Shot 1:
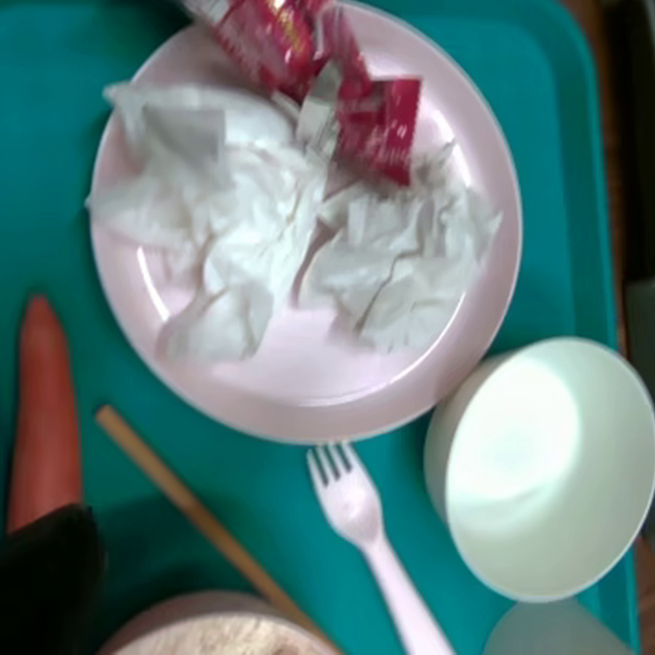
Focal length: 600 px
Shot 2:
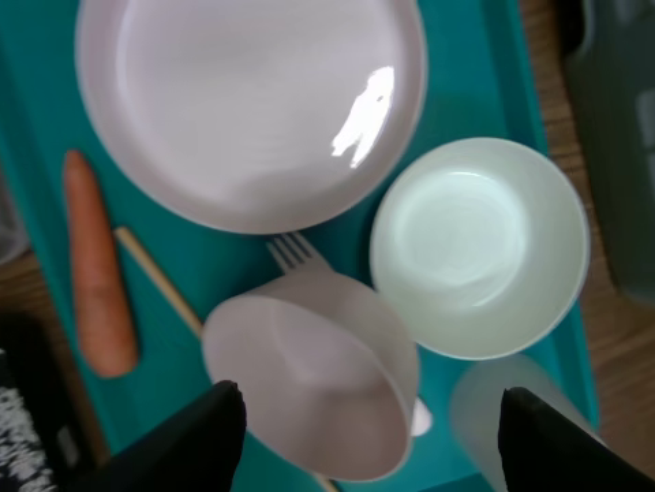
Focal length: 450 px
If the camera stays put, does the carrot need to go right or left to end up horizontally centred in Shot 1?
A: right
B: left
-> A: right
